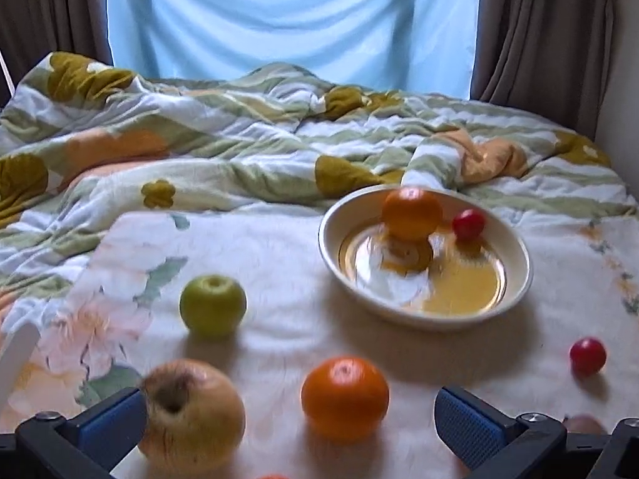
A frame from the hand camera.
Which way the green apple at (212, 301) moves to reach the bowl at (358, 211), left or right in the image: right.
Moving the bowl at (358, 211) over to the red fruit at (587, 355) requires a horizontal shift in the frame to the right.
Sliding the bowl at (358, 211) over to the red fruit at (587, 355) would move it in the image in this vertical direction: down.
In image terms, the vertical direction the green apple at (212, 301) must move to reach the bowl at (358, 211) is up.
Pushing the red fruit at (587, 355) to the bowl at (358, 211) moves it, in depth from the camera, farther
